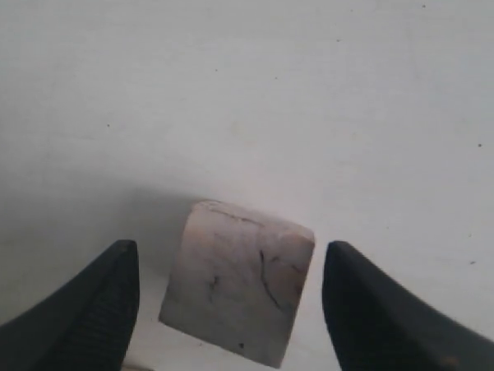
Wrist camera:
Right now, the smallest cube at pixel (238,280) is 0.1 inches from the gripper tips.
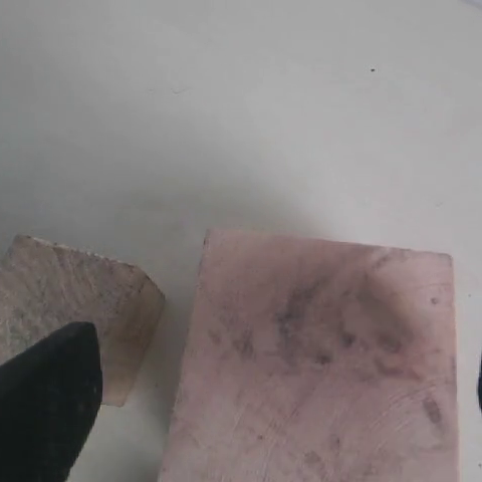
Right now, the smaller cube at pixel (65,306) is 4.0 inches from the gripper tips.
